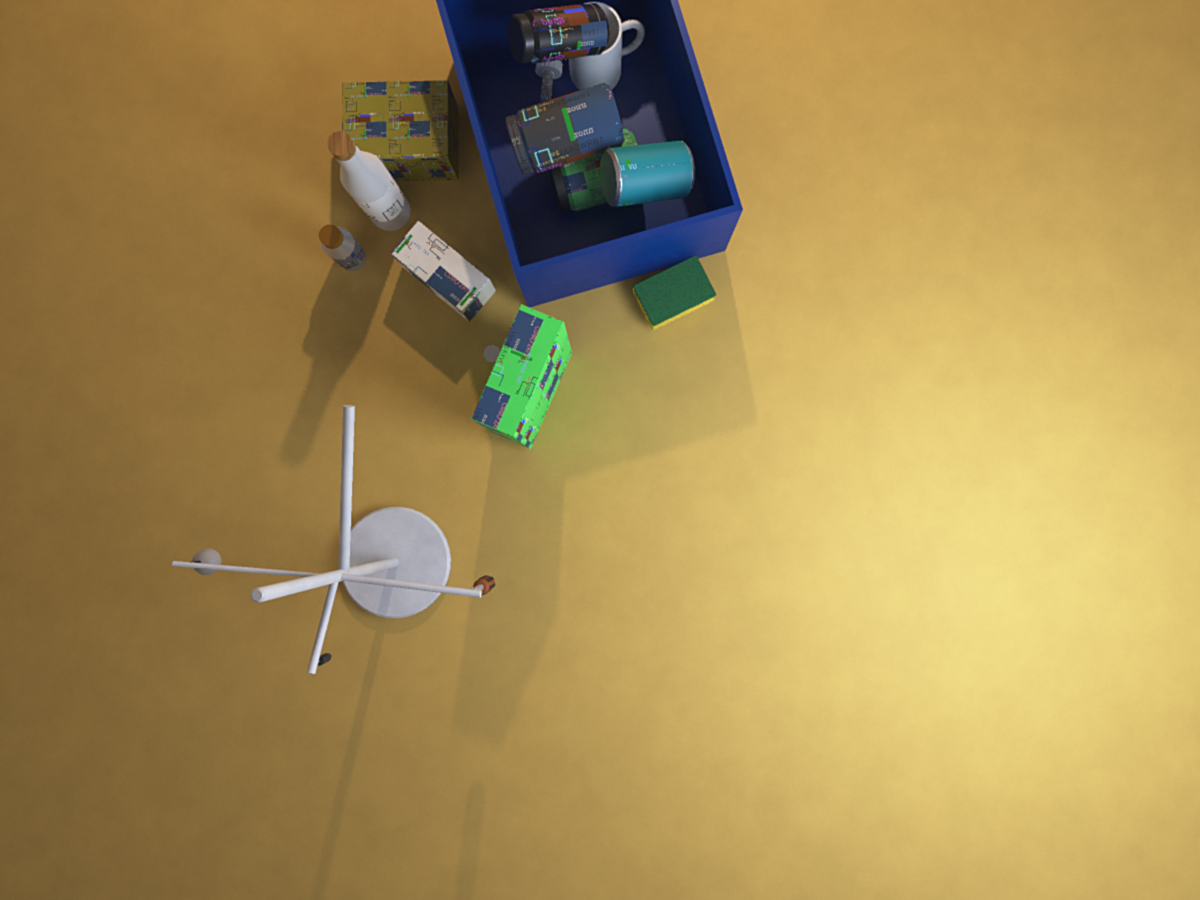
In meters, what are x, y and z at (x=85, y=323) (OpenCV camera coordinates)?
(-0.759, -0.187, 1.239)

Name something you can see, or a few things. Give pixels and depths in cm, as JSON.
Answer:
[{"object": "box", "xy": [524, 377], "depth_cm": 101.5}, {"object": "can", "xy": [646, 173], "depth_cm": 108.6}]

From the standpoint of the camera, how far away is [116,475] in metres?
1.222

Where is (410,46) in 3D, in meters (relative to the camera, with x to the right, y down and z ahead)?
(-0.284, -0.606, 1.261)

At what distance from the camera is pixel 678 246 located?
3.738 ft

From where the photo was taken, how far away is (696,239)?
1.131 m

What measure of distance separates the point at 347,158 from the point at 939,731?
1.096m

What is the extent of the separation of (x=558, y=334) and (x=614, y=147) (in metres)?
0.286

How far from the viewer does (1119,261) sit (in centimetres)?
122.0

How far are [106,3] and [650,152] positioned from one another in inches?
34.77

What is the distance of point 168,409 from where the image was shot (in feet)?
4.028

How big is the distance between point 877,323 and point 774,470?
0.860ft

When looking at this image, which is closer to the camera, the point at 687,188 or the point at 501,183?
the point at 687,188

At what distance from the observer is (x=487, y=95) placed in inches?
49.22

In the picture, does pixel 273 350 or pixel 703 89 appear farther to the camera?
pixel 273 350

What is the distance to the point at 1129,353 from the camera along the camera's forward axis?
3.970ft

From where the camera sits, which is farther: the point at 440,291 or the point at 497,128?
the point at 497,128

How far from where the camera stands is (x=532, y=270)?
3.478ft
